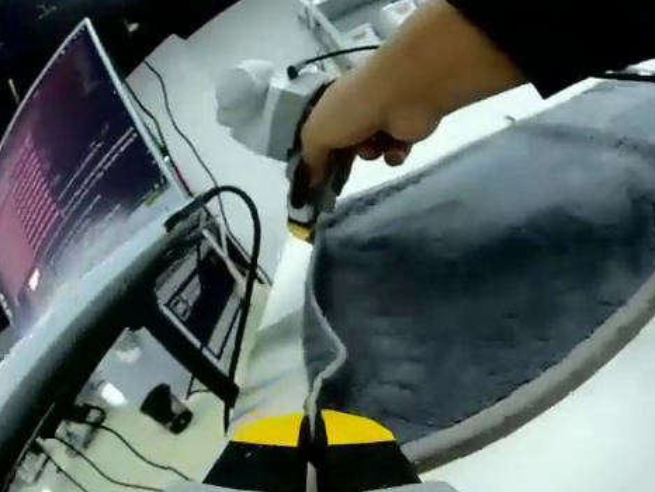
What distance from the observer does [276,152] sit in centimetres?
23.0

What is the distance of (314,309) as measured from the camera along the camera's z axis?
0.232 m

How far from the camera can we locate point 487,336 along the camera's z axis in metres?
0.123

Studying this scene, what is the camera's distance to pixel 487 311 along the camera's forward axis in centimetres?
13.6

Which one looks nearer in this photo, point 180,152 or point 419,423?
point 419,423

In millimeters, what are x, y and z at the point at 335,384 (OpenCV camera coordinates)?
(5, 74, 148)

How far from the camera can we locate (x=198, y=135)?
8.488ft

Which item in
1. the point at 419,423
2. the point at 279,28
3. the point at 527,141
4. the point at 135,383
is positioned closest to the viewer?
the point at 419,423

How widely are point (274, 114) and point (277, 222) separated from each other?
2.699 m

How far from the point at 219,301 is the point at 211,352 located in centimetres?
49.6

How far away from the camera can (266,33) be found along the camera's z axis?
224.1 cm

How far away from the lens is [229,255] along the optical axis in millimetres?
2689

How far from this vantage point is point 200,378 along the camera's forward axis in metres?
0.354

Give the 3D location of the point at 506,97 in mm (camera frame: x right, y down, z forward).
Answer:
(436, -372, 565)

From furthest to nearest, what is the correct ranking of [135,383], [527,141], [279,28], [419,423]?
[279,28], [135,383], [527,141], [419,423]

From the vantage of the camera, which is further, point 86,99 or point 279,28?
point 279,28

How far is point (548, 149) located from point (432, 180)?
0.481 feet

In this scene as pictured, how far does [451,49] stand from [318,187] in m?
0.158

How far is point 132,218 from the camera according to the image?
0.672 feet

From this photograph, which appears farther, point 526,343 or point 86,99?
point 86,99

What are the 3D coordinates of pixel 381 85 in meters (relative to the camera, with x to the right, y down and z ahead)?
(0.034, -0.098, 0.161)

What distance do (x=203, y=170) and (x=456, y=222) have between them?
289.8cm

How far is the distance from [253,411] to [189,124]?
301.6 centimetres
